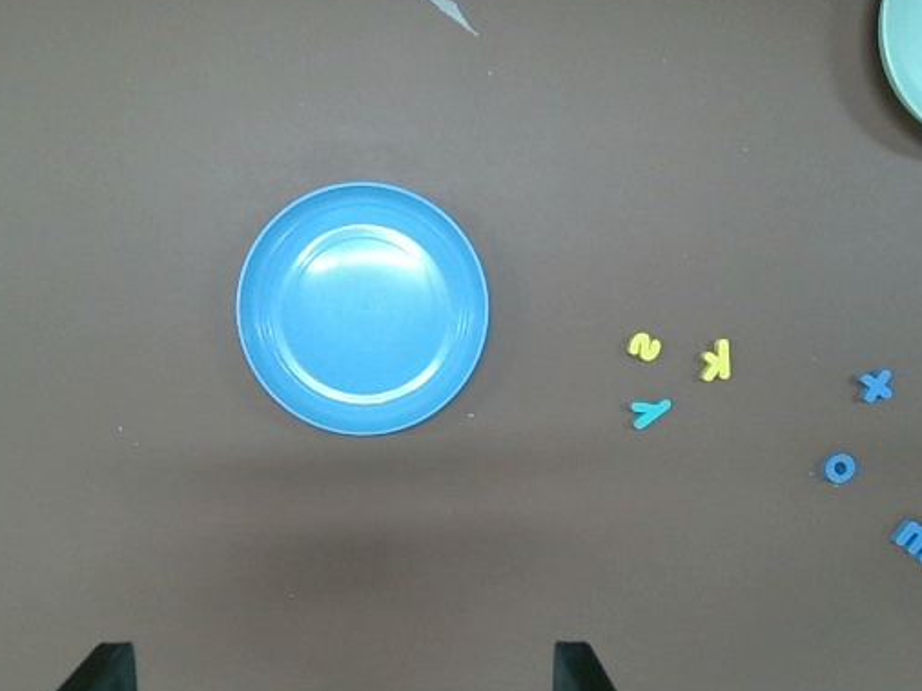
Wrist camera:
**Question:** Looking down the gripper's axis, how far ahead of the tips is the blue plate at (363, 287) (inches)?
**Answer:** 16.2 inches from the fingertips.

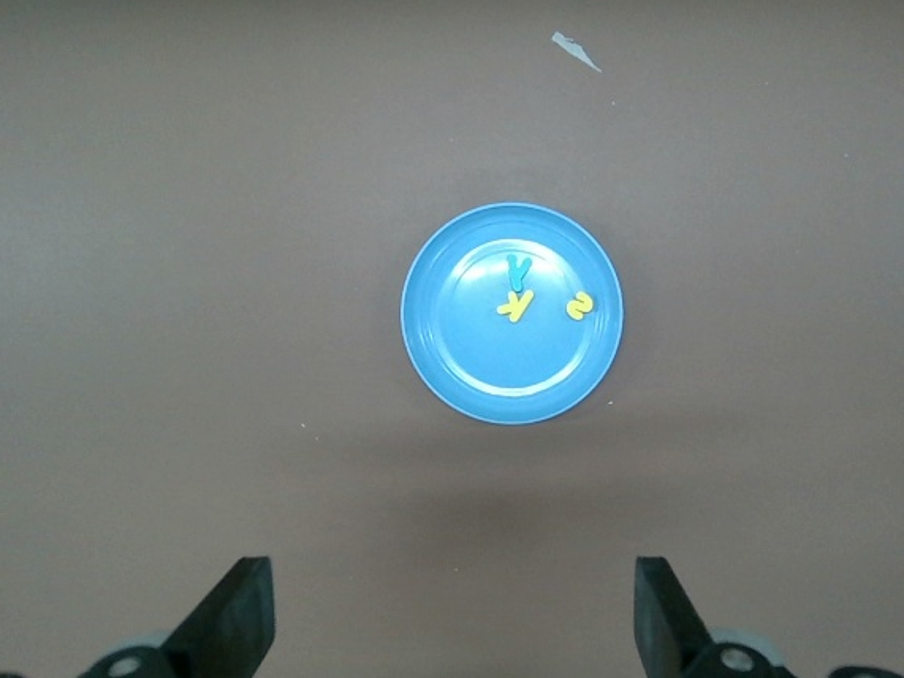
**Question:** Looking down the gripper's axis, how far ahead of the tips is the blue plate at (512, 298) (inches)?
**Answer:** 15.7 inches from the fingertips.

